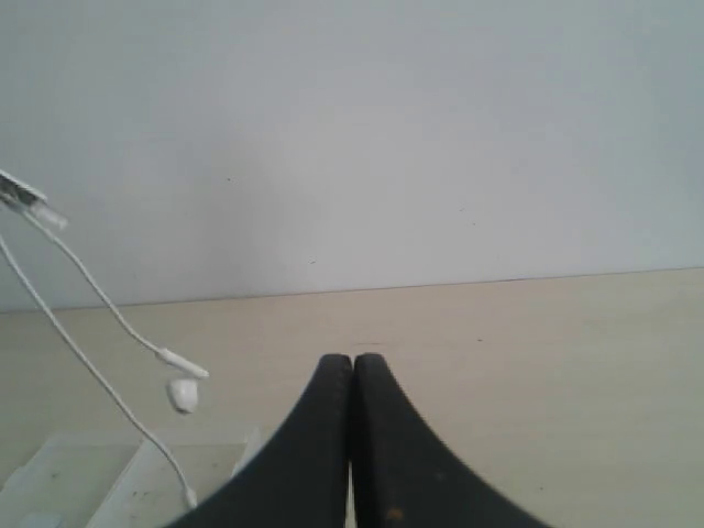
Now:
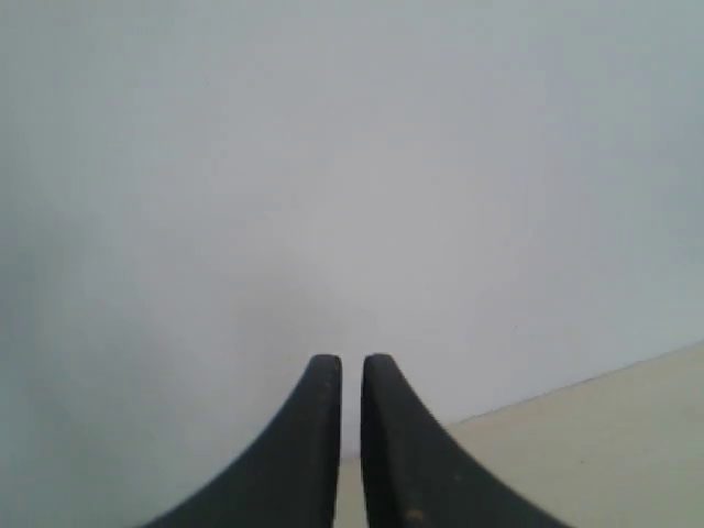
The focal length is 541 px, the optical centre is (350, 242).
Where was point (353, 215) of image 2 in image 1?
[336, 40]
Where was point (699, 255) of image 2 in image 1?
[652, 187]
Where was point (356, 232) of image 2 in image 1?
[334, 62]
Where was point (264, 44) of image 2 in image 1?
out of view
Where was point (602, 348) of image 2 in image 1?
[530, 251]
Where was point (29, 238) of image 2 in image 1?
out of view
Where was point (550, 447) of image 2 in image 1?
[455, 321]
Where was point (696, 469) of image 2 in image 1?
[583, 364]
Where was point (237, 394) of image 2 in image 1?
[162, 199]
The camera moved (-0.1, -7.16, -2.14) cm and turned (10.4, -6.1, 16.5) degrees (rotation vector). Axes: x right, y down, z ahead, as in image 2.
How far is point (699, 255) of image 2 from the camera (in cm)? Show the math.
Match in image 1: (652, 187)
Lens distortion: small
Without the rotation = (652, 187) rotated by (-10.4, 6.1, -16.5) degrees = (710, 188)
Disparity in y = 188 - 255 = -67 px
Pixels from centre = 188 - 242 = -54 px
Depth = (focal length · move down - pixels from centre · move ahead) / disparity = (541 · (-7.16) - (-54) · (-2.14)) / (-67) = (-3873.56 - 115.56) / (-67) = -3989.12 / (-67) = 59.5 cm
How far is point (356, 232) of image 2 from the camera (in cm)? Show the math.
Match in image 1: (334, 62)
Lens distortion: small
Without the rotation = (334, 62) rotated by (-10.4, 6.1, -16.5) degrees = (356, 168)
Disparity in y = 168 - 232 = -64 px
Pixels from centre = 168 - 242 = -74 px
Depth = (focal length · move down - pixels from centre · move ahead) / disparity = (541 · (-7.16) - (-74) · (-2.14)) / (-64) = (-3873.56 - 158.36) / (-64) = -4031.92 / (-64) = 63.0 cm
